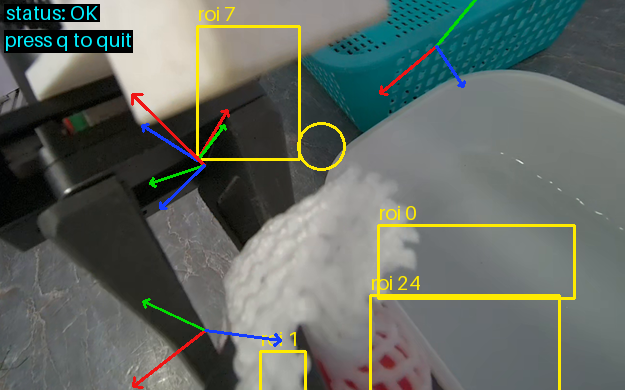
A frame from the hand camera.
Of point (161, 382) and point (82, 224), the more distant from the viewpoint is point (161, 382).
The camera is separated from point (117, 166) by eight centimetres.
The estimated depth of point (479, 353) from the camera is twenty centimetres.
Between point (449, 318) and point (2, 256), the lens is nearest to point (449, 318).
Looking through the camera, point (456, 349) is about twenty centimetres away.
